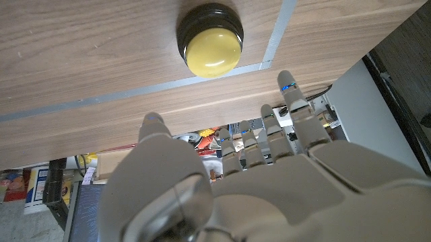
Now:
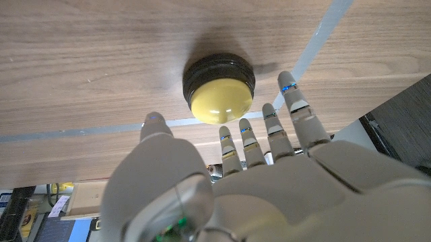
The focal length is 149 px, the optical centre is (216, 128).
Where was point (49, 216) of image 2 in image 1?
[83, 184]
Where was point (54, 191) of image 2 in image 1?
[82, 164]
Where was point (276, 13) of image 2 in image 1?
out of view
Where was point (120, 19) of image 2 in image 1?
out of view
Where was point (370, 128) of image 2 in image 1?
[380, 79]
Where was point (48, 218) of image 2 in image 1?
[82, 185]
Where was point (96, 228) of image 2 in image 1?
hidden
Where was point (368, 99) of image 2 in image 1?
[361, 40]
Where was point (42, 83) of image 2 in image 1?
[58, 53]
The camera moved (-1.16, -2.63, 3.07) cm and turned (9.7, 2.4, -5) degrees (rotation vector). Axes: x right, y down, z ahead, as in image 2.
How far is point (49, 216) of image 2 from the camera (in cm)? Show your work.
Same point in image 1: (83, 184)
Lens distortion: small, but non-square pixels can throw off triangulation
Depth ≈ 59.5 cm
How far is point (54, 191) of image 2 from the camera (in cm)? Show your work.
Same point in image 1: (82, 164)
Lens distortion: small, but non-square pixels can throw off triangulation
Depth ≈ 57.6 cm
